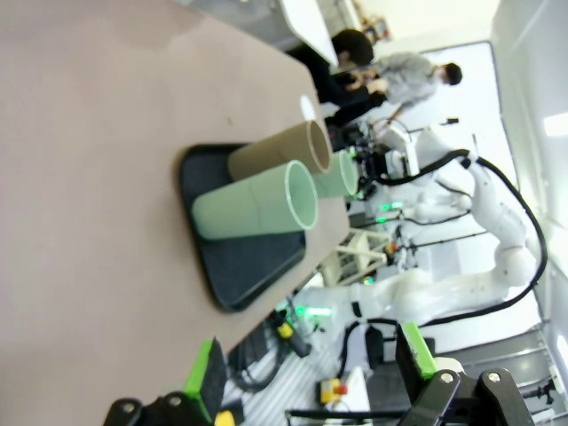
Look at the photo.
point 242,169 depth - 52.6 cm
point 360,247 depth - 208.7 cm
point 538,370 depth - 242.2 cm
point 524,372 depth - 250.6 cm
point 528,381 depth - 239.3 cm
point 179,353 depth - 37.3 cm
